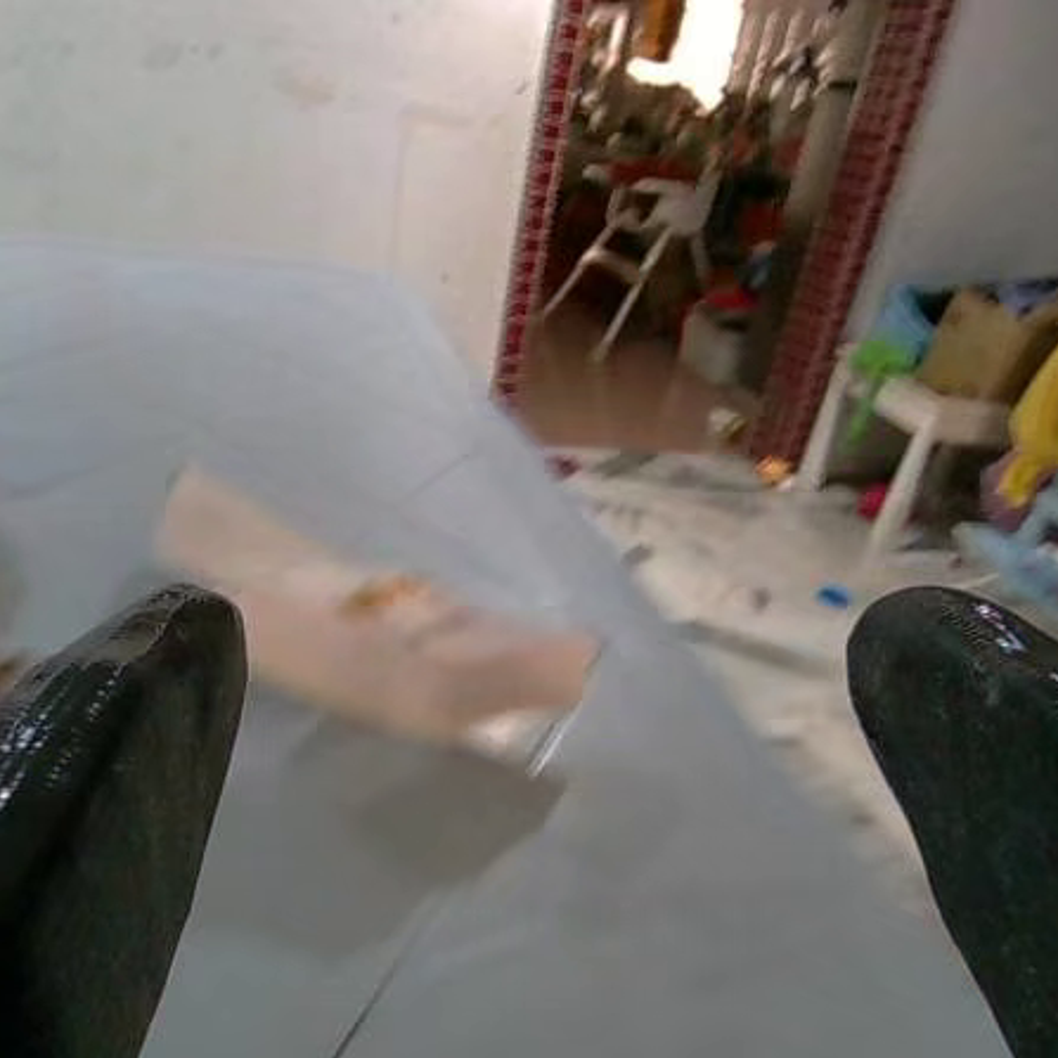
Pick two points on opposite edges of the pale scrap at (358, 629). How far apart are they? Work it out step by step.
Physical size: about 14.0 cm
Edges: (159, 546), (562, 715)
Size in the image = sqrt((562 - 159)^2 + (715 - 546)^2) = 437 px
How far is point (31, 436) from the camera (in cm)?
41.2
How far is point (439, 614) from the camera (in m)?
0.280
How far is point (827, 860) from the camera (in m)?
0.250
